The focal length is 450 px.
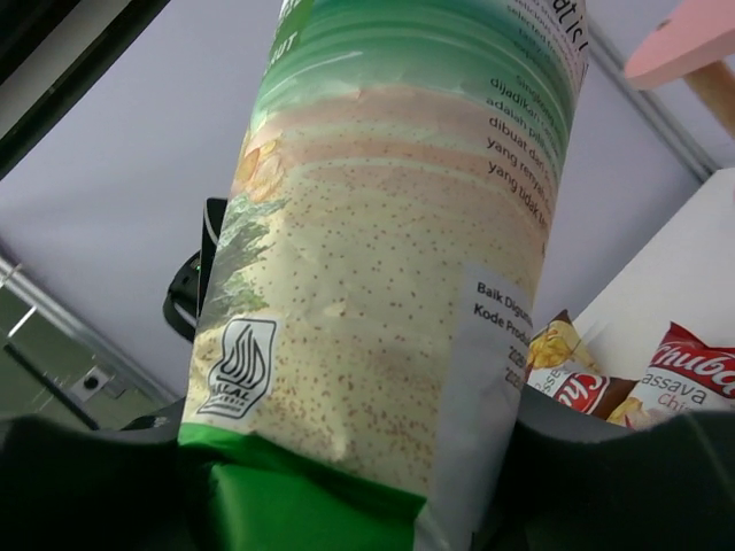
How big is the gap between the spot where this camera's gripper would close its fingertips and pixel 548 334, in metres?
0.611

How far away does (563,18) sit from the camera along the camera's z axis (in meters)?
0.105

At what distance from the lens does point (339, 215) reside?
0.084 m

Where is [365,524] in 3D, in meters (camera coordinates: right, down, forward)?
(-0.001, 0.041, 0.074)

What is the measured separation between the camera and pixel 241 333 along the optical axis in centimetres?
8.2

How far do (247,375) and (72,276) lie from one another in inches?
34.90

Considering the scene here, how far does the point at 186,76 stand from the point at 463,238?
845 millimetres

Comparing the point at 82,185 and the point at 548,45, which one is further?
the point at 82,185

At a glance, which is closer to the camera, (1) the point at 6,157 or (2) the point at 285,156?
(2) the point at 285,156

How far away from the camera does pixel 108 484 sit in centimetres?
7.1

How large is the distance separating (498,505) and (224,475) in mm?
55

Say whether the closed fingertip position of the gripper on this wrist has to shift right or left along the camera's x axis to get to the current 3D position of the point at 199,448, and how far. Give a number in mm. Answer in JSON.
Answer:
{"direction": "left", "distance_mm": 28}

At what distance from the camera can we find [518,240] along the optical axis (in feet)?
0.312

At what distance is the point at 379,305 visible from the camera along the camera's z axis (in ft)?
0.263

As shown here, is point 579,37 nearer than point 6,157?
Yes

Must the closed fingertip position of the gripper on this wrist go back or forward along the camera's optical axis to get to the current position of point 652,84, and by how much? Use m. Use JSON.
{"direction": "forward", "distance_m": 0.201}

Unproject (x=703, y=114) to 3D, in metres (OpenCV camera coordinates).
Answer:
(0.585, -0.293, 0.785)

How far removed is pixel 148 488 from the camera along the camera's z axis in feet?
0.254

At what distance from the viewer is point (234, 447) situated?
2.93 inches

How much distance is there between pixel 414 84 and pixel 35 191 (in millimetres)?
916

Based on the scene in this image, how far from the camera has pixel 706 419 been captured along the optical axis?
62 millimetres

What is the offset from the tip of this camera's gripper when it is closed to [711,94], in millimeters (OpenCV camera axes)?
(314, -190, 259)

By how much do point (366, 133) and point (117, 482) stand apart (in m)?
0.076

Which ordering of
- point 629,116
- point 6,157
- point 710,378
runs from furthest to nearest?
1. point 6,157
2. point 629,116
3. point 710,378

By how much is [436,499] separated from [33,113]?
6.670 ft

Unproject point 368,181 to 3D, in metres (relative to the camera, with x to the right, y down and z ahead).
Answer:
(-0.001, -0.019, 0.086)

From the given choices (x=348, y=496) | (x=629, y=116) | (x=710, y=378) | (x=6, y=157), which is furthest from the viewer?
(x=6, y=157)
